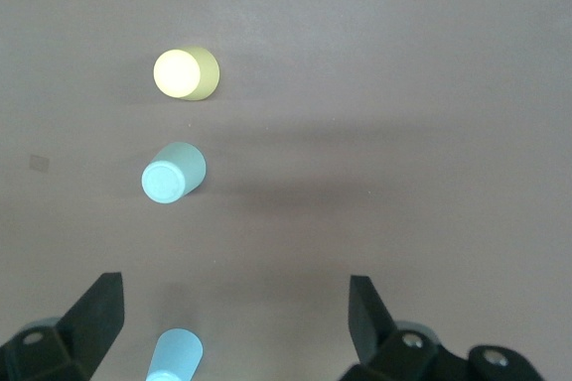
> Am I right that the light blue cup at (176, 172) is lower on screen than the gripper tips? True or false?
false
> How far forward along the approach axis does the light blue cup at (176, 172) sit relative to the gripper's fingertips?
0.315 m
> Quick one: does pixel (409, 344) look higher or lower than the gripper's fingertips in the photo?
lower
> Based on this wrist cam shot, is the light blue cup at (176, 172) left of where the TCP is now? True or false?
true
